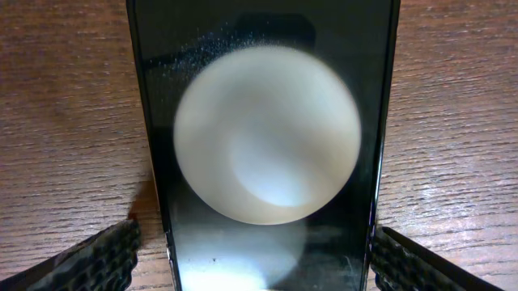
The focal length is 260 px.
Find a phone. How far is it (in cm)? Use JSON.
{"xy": [303, 255], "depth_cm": 9.6}
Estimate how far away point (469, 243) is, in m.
0.104
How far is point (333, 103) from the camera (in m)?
0.081
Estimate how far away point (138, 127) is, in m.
0.090
